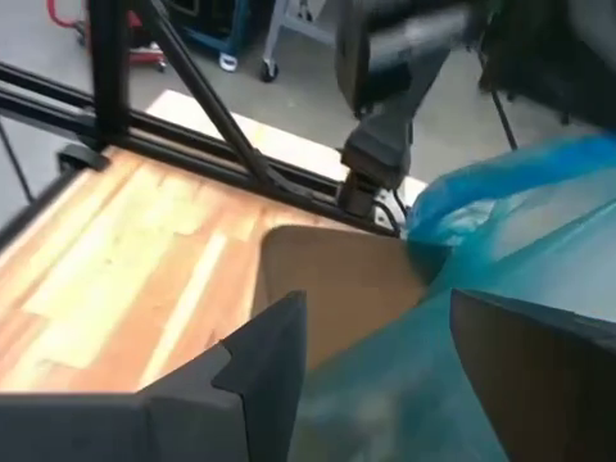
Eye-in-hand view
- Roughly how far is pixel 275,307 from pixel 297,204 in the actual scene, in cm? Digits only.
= 53.6
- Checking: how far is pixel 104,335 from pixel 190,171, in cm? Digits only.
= 27.7
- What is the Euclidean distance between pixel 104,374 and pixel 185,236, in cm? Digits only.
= 19.0
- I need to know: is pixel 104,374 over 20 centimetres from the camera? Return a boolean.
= true
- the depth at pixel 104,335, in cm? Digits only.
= 42.3
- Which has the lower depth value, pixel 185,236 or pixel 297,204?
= pixel 185,236
